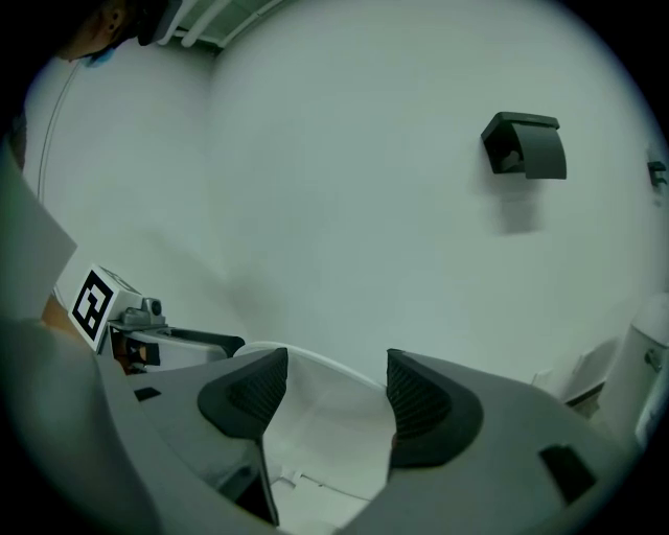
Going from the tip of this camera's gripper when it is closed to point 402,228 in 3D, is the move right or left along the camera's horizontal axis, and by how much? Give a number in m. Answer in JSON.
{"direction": "right", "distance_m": 0.169}

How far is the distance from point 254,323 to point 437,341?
2.464 ft

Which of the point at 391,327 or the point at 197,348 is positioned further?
the point at 391,327

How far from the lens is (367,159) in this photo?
34.1 cm

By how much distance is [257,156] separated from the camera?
0.468 meters

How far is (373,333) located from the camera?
450 mm

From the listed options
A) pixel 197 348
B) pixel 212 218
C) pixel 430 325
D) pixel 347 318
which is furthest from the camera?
pixel 212 218

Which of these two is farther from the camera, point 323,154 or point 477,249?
point 323,154

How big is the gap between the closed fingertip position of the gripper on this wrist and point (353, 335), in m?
0.413

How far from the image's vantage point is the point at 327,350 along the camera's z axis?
1.778 feet

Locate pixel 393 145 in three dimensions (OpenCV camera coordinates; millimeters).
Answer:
(140, -295, 308)

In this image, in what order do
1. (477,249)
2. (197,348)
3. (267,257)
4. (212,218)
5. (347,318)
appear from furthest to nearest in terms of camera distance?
(212,218), (267,257), (347,318), (477,249), (197,348)

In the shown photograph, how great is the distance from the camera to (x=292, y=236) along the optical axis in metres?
0.484

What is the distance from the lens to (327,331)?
1.706 ft

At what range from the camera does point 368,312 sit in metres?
0.441

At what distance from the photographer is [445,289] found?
0.341 meters

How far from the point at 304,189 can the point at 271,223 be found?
0.168m

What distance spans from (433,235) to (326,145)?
1.196 ft

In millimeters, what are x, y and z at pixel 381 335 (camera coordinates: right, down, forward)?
(138, 200, 442)

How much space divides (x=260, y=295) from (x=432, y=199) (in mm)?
670

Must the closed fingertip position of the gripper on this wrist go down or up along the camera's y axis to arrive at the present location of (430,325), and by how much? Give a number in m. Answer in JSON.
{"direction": "down", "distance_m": 0.099}

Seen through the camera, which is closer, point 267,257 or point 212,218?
point 267,257

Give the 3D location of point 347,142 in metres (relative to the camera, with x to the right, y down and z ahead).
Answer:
(0.033, -0.330, 0.347)

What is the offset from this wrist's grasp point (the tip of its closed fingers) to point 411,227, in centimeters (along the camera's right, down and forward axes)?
(18.6, -15.2, 23.7)

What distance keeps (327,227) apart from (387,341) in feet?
1.236

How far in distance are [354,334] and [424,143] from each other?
0.556 m

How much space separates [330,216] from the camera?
1.370ft
